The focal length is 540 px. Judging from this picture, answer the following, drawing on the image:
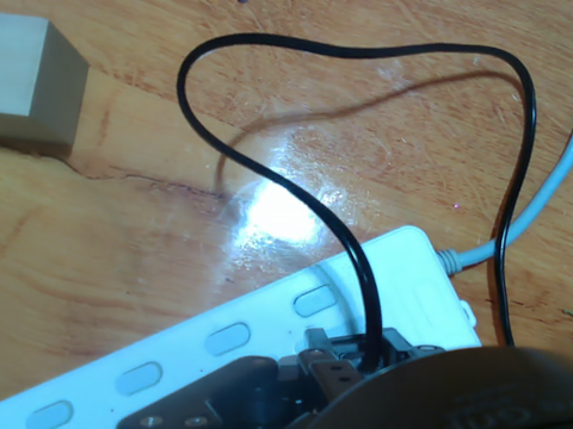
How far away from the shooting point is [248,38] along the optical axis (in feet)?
0.974

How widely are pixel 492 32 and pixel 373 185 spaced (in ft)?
0.344

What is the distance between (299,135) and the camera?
28.7cm

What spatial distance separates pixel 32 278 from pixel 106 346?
0.054 m

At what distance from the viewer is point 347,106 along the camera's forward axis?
0.289 metres

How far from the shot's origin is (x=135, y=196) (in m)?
0.284

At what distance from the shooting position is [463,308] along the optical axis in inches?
10.41

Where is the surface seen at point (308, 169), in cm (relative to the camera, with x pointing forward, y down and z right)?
(28.4, -2.3, 1.2)

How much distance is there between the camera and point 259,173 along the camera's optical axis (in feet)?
0.932

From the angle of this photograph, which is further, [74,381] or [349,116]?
[349,116]

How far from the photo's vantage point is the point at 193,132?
0.947 ft

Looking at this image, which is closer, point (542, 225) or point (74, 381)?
point (74, 381)

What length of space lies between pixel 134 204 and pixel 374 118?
135 millimetres

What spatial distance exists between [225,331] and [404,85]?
0.159 meters

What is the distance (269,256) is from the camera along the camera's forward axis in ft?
0.907

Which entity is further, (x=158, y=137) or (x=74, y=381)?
(x=158, y=137)

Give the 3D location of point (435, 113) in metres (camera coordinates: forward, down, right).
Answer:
(0.287, -0.053, 0.078)

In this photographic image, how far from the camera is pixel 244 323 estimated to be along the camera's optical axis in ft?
0.781

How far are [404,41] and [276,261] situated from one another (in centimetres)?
13.7

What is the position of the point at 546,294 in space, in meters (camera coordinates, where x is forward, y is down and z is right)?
(0.270, 0.039, 0.126)
